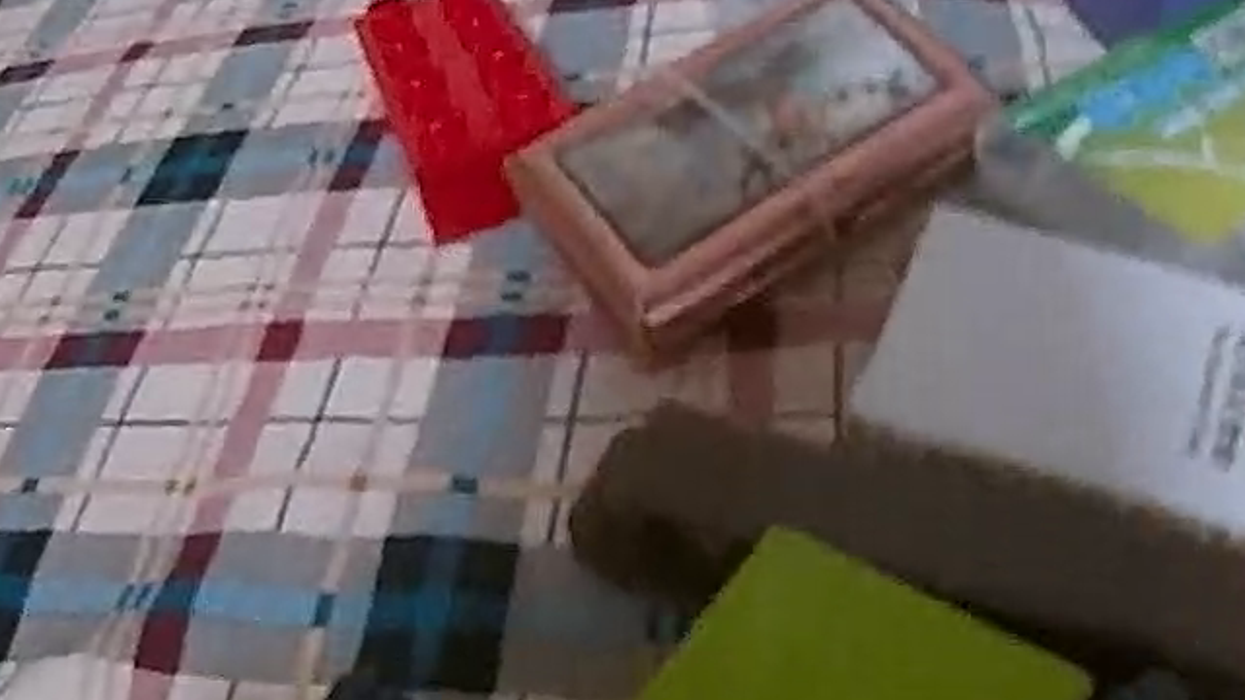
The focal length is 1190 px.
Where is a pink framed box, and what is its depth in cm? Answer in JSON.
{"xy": [757, 162], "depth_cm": 18.3}
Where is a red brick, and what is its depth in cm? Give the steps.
Location: (465, 104)
Endpoints: (390, 133), (546, 64)
Size in pixels = √((546 − 390)² + (133 − 64)²) = 171 px
True size ≈ 3.1 cm
Depth = focal length × true size / size in pixels = 1190 × 3.1 / 171 = 21.6 cm
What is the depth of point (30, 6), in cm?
30.6
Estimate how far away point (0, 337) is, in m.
0.204
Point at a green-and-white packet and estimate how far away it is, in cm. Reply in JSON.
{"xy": [1214, 113], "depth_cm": 18.0}
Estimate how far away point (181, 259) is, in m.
0.214
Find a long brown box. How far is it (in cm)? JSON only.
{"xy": [942, 541], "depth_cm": 13.0}
